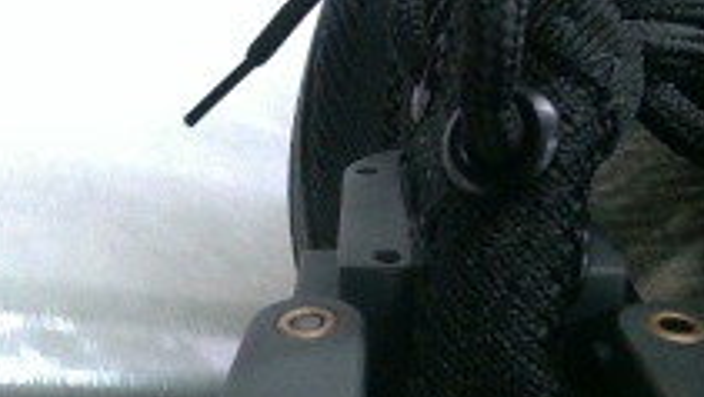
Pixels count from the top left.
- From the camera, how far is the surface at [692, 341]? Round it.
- 7 centimeters from the camera.
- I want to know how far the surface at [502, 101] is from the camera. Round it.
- Approximately 7 centimeters.
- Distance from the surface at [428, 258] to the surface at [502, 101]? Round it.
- 2 centimeters
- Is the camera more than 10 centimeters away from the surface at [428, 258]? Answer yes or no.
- No
